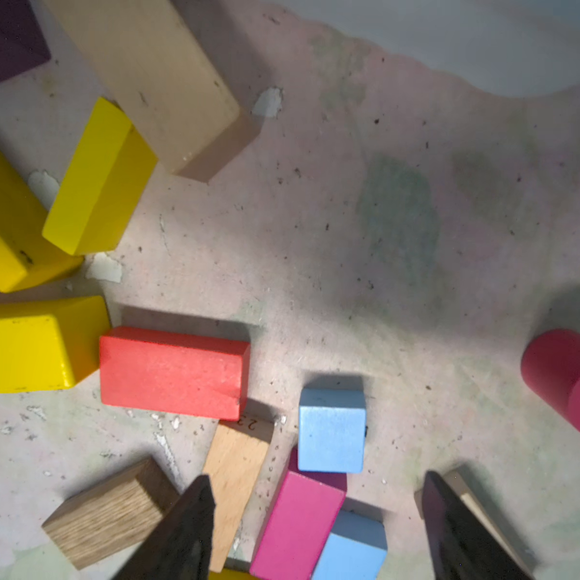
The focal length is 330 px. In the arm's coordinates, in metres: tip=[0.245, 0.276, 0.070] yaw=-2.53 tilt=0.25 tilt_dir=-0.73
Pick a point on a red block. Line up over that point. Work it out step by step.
Red block: pixel (162, 371)
Spot straight below the gripper: (318, 407)
Offset right in the picture ≈ -0.065 m
Offset up in the picture ≈ 0.014 m
Picture right, in the arm's axes = (cos(yaw), sin(yaw)) = (cos(-2.53), sin(-2.53)) = (-0.819, -0.574)
Picture up, in the arm's axes = (-sin(yaw), cos(yaw)) = (0.574, -0.819)
Move = offset right * picture right + offset up * picture up = -0.065 * (-0.819, -0.574) + 0.014 * (0.574, -0.819) = (0.061, 0.026) m
Goal = tip + move = (0.245, 0.276) + (0.061, 0.026) = (0.306, 0.302) m
Length of the move = sqrt(0.061^2 + 0.026^2) = 0.066 m
Lined up before the move (within 0.02 m)? 0.066 >= 0.02, so no
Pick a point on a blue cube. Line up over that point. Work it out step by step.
Blue cube: pixel (332, 412)
Spot straight below the gripper: (318, 407)
Offset right in the picture ≈ 0.007 m
Offset up in the picture ≈ -0.001 m
Picture right, in the arm's axes = (cos(yaw), sin(yaw)) = (cos(-2.53), sin(-2.53)) = (-0.819, -0.574)
Picture up, in the arm's axes = (-sin(yaw), cos(yaw)) = (0.574, -0.819)
Move = offset right * picture right + offset up * picture up = 0.007 * (-0.819, -0.574) + (-0.001) * (0.574, -0.819) = (-0.006, -0.003) m
Goal = tip + move = (0.245, 0.276) + (-0.006, -0.003) = (0.239, 0.273) m
Length of the move = sqrt((-0.006)^2 + (-0.003)^2) = 0.007 m
Lined up before the move (within 0.02 m)? 0.007 < 0.02, so yes
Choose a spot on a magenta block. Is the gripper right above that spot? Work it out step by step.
Magenta block: pixel (310, 494)
Spot straight below the gripper: (318, 407)
Offset right in the picture ≈ -0.003 m
Offset up in the picture ≈ -0.039 m
Picture right, in the arm's axes = (cos(yaw), sin(yaw)) = (cos(-2.53), sin(-2.53)) = (-0.819, -0.574)
Picture up, in the arm's axes = (-sin(yaw), cos(yaw)) = (0.574, -0.819)
Move = offset right * picture right + offset up * picture up = -0.003 * (-0.819, -0.574) + (-0.039) * (0.574, -0.819) = (-0.020, 0.034) m
Goal = tip + move = (0.245, 0.276) + (-0.020, 0.034) = (0.225, 0.310) m
Length of the move = sqrt((-0.020)^2 + 0.034^2) = 0.039 m
Lined up (within 0.02 m)? 0.039 >= 0.02, so no
